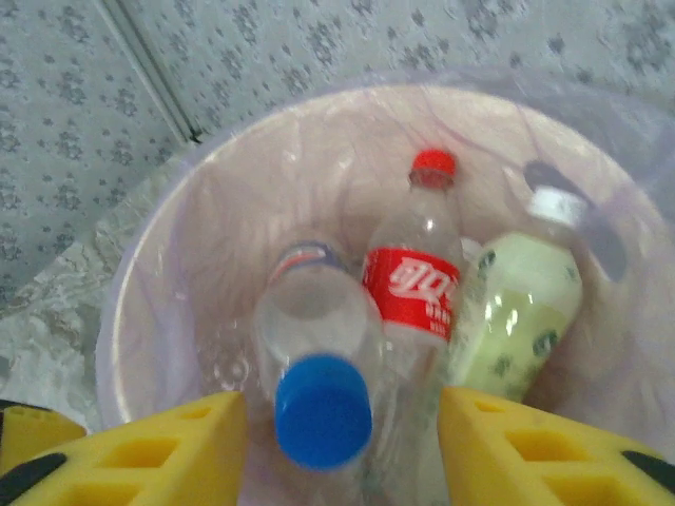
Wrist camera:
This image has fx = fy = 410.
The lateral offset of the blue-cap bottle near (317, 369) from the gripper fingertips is 0.7 cm to the left.
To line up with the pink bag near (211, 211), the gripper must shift left.
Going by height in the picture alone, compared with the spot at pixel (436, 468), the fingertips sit higher.
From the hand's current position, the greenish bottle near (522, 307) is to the right.
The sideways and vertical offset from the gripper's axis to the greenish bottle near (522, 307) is 9.4 cm to the right and 4.3 cm down.
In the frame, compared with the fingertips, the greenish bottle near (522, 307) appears higher.
